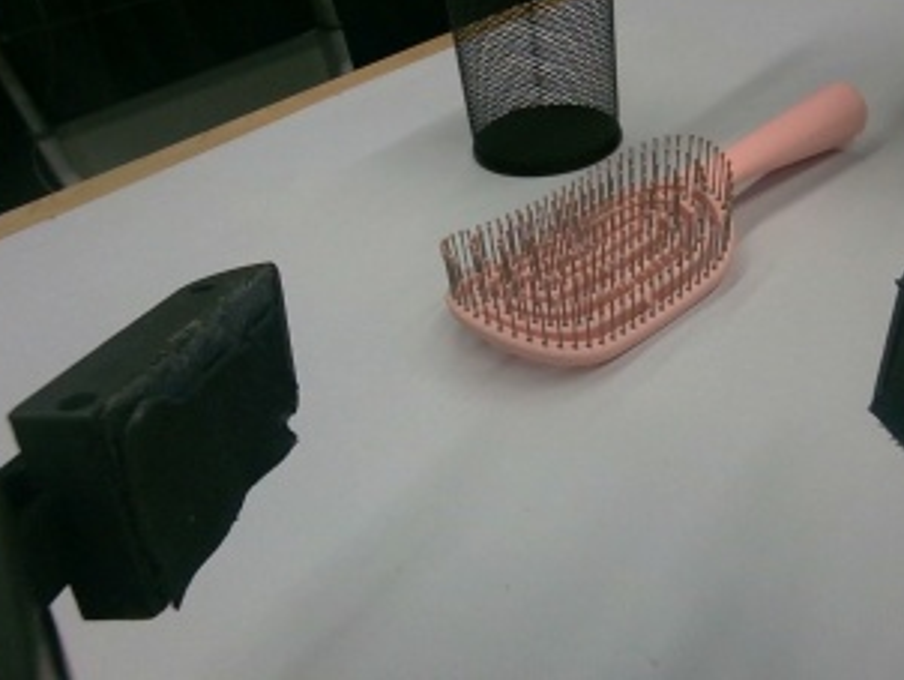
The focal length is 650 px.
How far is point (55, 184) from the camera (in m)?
1.389
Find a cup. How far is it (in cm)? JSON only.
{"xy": [537, 64], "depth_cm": 30.0}
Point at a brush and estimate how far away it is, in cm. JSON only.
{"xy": [612, 247], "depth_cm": 24.7}
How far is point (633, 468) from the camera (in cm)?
18.3
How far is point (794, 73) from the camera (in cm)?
40.1
